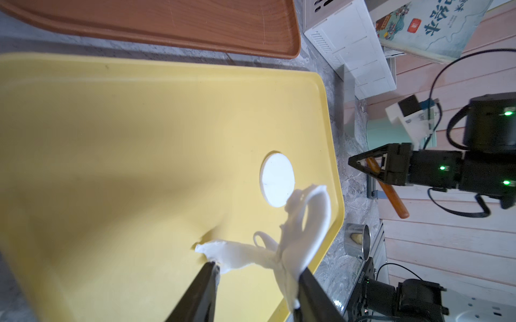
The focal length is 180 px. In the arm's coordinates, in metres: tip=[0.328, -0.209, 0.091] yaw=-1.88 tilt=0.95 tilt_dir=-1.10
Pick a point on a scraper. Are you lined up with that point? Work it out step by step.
Scraper: at (392, 197)
Spot straight below the gripper: (189, 240)
Gap right in the picture ~ 0.313 m
Gap up in the picture ~ 0.028 m
Picture right, in the arm's axes = (cos(yaw), sin(yaw)) = (cos(-1.88), sin(-1.88)) = (-0.304, -0.953)
Picture up, in the arm's axes = (-sin(yaw), cos(yaw)) = (0.953, -0.304)
Move = gap right * picture right + gap up * picture up = 0.313 * (-0.304, -0.953) + 0.028 * (0.953, -0.304) = (-0.068, -0.307) m
Goal = tip + move = (0.328, -0.209) + (-0.068, -0.307) = (0.260, -0.516) m
Length of the move = sqrt((-0.068)**2 + (-0.307)**2) = 0.314 m
Lined up (within 0.02 m)? 0.314 >= 0.02, so no
